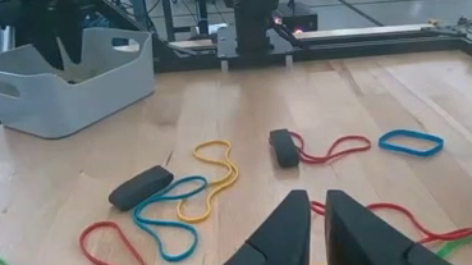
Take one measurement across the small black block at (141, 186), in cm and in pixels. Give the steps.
Real size ≈ 5.6 cm
Endpoints: (113, 205), (167, 170)
Apparent size = sqrt((167 - 113)^2 + (205 - 170)^2) = 64 px
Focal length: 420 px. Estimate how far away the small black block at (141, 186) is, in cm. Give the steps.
Distance from the camera = focal length * real size / apparent size = 420 * 5.6 / 64 = 36.8 cm
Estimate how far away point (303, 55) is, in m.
0.71
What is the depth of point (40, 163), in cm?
43.8
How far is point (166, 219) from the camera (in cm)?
34.9
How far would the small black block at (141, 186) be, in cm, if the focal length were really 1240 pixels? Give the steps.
Distance from the camera = focal length * real size / apparent size = 1240 * 5.6 / 64 = 108.5 cm
